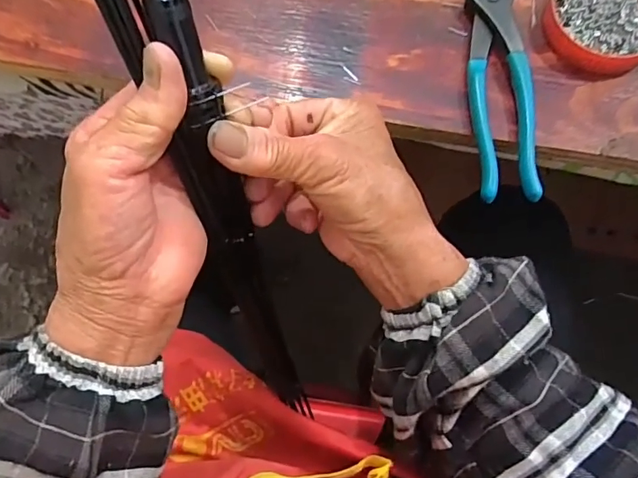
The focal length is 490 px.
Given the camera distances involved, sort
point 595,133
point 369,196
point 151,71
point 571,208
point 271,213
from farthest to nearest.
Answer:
point 571,208, point 595,133, point 271,213, point 369,196, point 151,71

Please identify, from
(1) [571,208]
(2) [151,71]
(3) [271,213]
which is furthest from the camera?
(1) [571,208]

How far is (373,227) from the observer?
243 millimetres

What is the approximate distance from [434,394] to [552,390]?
0.063m

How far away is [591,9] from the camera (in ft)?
1.170

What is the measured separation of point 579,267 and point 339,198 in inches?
48.23

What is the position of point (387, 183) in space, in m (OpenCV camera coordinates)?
(0.034, -0.027, 0.243)

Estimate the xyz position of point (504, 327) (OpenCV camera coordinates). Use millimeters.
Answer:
(91, 44, 235)

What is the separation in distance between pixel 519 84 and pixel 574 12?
0.079 m

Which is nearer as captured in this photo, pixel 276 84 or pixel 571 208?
pixel 276 84

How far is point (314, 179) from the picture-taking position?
0.778 feet

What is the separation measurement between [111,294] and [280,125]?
12.3cm

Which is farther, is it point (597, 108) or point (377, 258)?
point (597, 108)

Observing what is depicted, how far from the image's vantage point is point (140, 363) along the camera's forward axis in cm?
23.9

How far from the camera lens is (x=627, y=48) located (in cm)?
34.5

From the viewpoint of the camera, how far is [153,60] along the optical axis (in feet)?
0.654

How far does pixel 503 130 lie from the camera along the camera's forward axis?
33.4 cm

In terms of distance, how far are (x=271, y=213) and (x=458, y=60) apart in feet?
0.599

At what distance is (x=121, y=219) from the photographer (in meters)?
0.205

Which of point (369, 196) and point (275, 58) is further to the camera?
point (275, 58)

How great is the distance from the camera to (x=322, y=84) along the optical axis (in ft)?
1.145

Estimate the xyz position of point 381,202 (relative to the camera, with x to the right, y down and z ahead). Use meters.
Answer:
(0.031, -0.018, 0.240)

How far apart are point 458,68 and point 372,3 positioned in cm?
8.3
